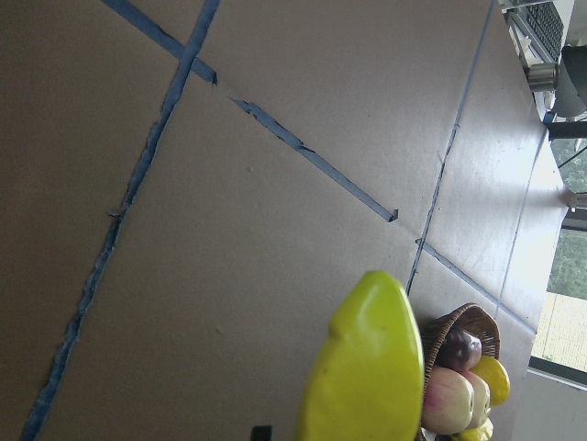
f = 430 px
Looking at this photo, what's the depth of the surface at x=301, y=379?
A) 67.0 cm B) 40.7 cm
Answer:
B)
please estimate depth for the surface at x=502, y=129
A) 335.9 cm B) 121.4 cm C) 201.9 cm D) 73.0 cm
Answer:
D)
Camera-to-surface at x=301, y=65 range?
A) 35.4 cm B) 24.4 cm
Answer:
A)
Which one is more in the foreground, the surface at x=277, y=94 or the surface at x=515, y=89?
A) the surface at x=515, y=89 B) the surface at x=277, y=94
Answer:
B)
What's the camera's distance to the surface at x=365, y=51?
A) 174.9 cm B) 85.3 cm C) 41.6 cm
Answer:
C)
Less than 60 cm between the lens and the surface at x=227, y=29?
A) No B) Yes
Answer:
B)
